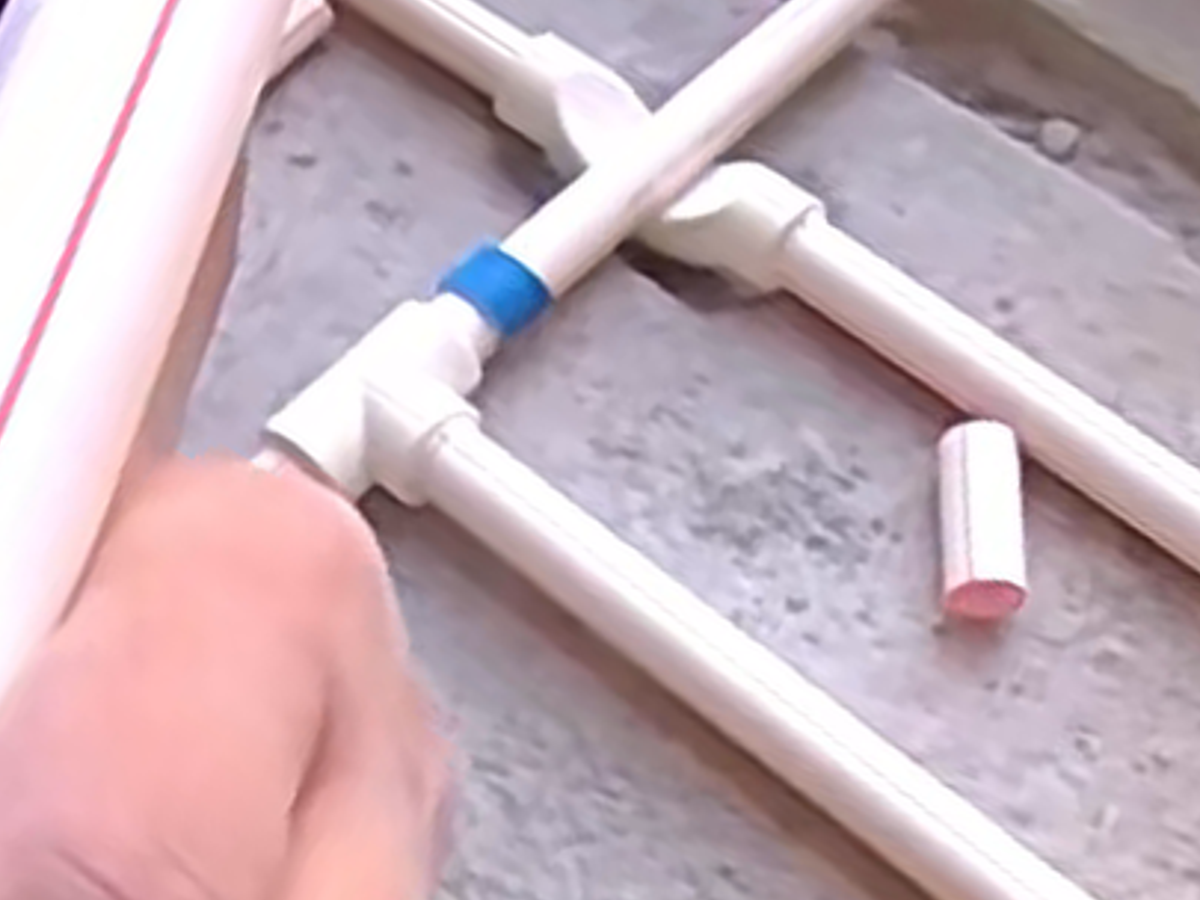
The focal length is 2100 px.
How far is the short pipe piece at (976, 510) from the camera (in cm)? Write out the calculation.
Opposite edges: (977, 420), (985, 625)
Actual span: about 6.3 cm
Span in the image = sqrt((985 - 977)^2 + (625 - 420)^2) = 205 px
Depth = focal length * actual span / span in the image = 2100 * 6.3 / 205 = 64.5 cm
